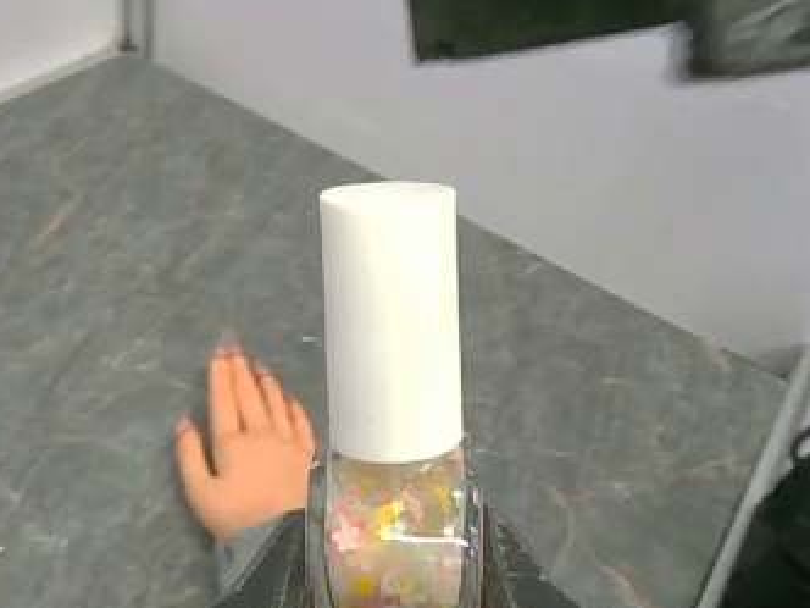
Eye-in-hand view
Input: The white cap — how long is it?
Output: 0.031 metres, roughly.
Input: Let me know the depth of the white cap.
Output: About 0.102 metres.
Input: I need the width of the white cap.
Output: Looks like 0.015 metres.
